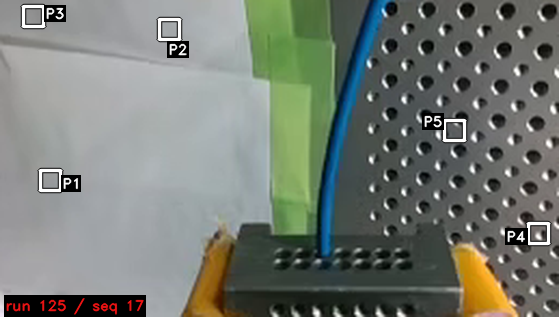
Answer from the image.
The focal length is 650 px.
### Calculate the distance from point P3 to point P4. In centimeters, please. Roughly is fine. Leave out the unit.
34

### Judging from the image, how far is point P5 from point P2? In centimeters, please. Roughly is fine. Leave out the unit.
18

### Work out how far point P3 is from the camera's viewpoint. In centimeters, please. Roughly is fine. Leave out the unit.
44

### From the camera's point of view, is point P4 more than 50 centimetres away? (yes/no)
no

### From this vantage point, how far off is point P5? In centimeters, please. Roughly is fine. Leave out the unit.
36

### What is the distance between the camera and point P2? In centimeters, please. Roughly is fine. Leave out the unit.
40

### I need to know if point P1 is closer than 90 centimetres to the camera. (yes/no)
yes

